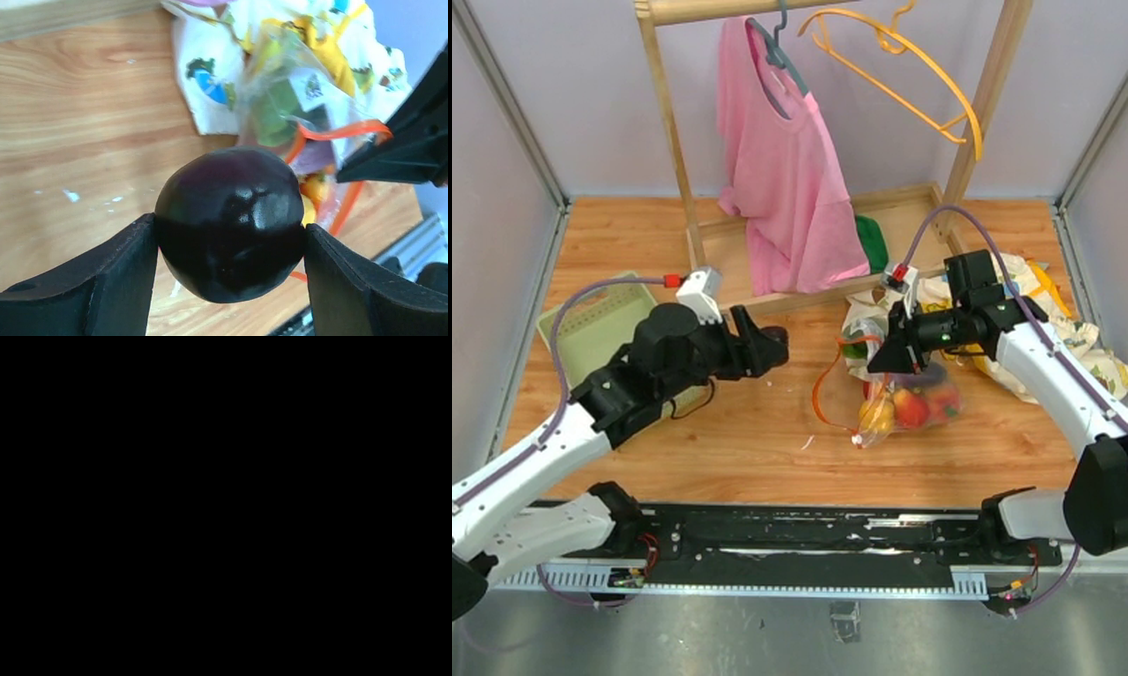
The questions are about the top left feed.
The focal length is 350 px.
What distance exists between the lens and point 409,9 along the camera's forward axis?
68.5 centimetres

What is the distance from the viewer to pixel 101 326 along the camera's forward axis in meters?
0.082

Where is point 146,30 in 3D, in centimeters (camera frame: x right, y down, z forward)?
(-8.9, -15.6, 40.1)

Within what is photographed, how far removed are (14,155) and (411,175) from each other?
343 mm

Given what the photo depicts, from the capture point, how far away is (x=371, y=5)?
738 mm

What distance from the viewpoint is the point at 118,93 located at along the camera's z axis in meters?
0.367

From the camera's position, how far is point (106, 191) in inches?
13.39

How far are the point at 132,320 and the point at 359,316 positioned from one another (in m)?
0.069

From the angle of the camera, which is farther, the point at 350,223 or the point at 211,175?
the point at 350,223

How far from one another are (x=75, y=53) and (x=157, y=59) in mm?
89

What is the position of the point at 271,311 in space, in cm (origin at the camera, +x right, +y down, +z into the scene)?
(5.9, 18.1, 42.4)

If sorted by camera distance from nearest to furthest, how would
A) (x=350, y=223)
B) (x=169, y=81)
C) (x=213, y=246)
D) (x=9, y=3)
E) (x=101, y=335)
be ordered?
(x=101, y=335) → (x=213, y=246) → (x=9, y=3) → (x=169, y=81) → (x=350, y=223)

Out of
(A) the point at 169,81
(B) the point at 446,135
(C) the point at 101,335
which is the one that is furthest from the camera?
(A) the point at 169,81

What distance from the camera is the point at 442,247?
0.716 meters

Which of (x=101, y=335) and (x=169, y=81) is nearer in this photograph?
(x=101, y=335)

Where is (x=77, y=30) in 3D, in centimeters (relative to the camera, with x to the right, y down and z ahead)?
(-14.8, -13.9, 35.5)

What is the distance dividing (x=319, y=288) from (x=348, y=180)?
18.9 cm

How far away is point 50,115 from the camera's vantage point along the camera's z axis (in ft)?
1.066

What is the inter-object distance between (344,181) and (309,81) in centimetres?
8.9

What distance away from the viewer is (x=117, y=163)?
0.353m

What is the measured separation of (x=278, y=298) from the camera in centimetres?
43.5

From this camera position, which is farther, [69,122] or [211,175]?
[69,122]

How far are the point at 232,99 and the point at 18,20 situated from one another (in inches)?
8.81
